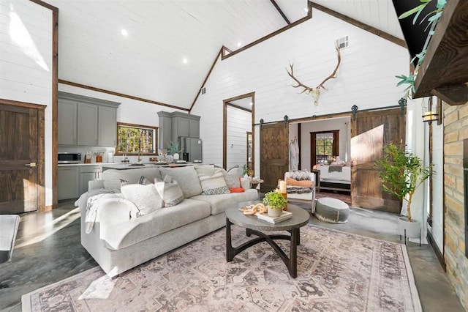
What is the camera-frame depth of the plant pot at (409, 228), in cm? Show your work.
Opposite edges: (397, 227), (420, 227)
True size parallel to the image plane ≈ 30.5 cm
Size in the image = 420 - 397 = 23 px
Focal length ≈ 200 px
Distance from the camera = focal length × true size / size in the image = 200 × 30.5 / 23 = 265.2 cm
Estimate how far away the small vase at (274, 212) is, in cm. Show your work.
Opposite edges: (267, 211), (282, 211)
True size parallel to the image plane ≈ 15.7 cm
Size in the image = 282 - 267 = 15 px
Distance from the camera = focal length × true size / size in the image = 200 × 15.7 / 15 = 209.3 cm
